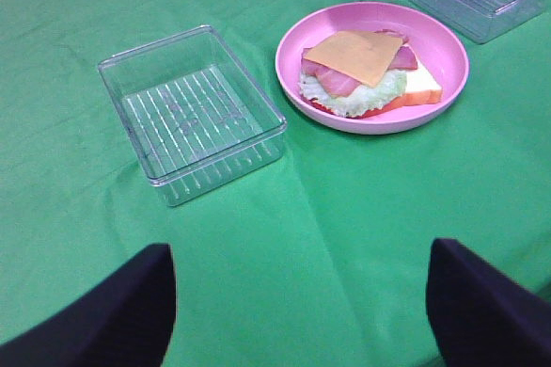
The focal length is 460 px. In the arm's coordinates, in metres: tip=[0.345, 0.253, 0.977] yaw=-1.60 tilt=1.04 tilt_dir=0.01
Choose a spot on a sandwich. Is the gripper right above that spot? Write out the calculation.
Sandwich: pixel (358, 73)
Spot straight below the gripper: below the image
Error right in the image ≈ 0.056 m
Error up in the image ≈ 0.311 m
Image right, in the arm's axes = (cos(yaw), sin(yaw)) = (cos(-1.60), sin(-1.60)) = (-0.029, -1.000)
Image up, in the arm's axes = (-sin(yaw), cos(yaw)) = (1.000, -0.029)
Move = error right * image right + error up * image up = 0.056 * (-0.029, -1.000) + 0.311 * (1.000, -0.029) = (0.309, -0.065) m
Target = tip + move = (0.345, 0.253) + (0.309, -0.065) = (0.654, 0.188) m
Distance to move = sqrt(0.309^2 + (-0.065)^2) = 0.316 m
Lined up (within 0.02 m)? 0.316 >= 0.02, so no
